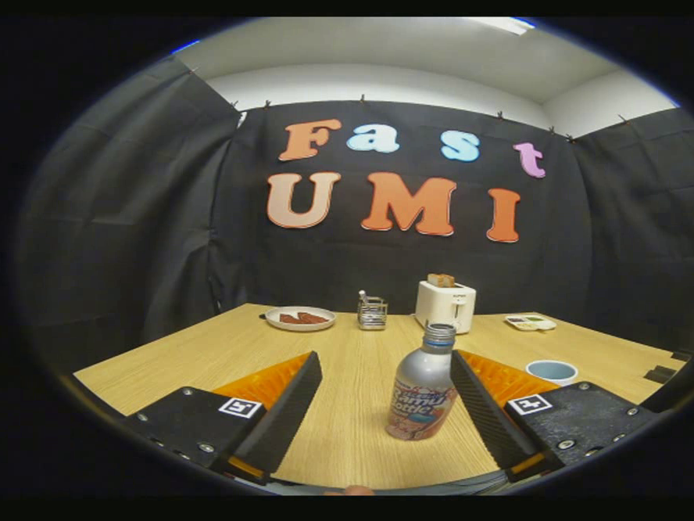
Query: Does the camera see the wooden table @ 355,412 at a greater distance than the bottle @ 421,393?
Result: yes
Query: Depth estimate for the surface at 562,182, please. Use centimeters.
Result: 74.0 cm
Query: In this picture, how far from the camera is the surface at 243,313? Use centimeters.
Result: 77.8 cm
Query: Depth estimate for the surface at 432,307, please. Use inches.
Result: 23.4 in
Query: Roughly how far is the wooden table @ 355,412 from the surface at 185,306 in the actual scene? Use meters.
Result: 0.827 m
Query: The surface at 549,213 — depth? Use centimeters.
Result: 74.7 cm
